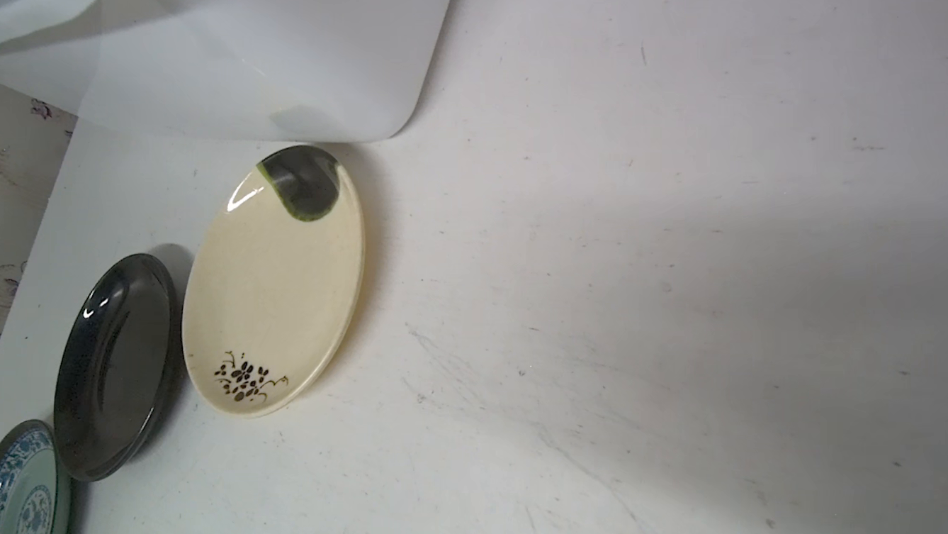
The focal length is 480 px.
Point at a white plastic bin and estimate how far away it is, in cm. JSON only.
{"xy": [231, 19], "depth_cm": 18.0}
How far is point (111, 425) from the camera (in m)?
0.337
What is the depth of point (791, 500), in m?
0.152
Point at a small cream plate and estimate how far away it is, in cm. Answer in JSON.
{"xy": [273, 282], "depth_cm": 29.3}
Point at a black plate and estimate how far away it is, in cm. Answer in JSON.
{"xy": [122, 350], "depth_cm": 35.4}
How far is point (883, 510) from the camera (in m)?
0.141
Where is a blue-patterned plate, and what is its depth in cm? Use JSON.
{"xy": [18, 507], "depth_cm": 38.4}
